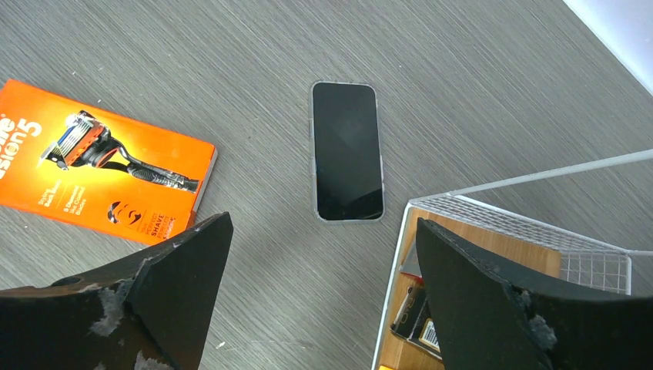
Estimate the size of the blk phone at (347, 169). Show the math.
True size ≈ 14.5 cm
Opposite edges: (344, 83), (349, 219)
Size in the image = √((349 - 344)² + (219 - 83)²) = 136 px
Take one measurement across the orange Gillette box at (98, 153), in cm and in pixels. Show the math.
True size ≈ 9.8 cm
Opposite edges: (76, 223), (111, 113)
Size in the image = √((111 - 76)² + (223 - 113)²) = 115 px
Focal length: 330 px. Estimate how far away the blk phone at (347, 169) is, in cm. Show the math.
Distance from the camera = focal length · true size / size in the image = 330 · 14.5 / 136 = 35.2 cm
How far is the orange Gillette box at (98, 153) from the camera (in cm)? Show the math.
Distance from the camera = focal length · true size / size in the image = 330 · 9.8 / 115 = 28.1 cm
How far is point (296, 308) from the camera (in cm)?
31.7
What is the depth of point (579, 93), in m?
0.438
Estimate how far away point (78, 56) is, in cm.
31.2
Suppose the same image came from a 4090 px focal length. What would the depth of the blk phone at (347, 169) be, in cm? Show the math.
Distance from the camera = focal length · true size / size in the image = 4090 · 14.5 / 136 = 436.1 cm
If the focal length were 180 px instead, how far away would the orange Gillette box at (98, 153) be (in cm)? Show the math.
Distance from the camera = focal length · true size / size in the image = 180 · 9.8 / 115 = 15.3 cm
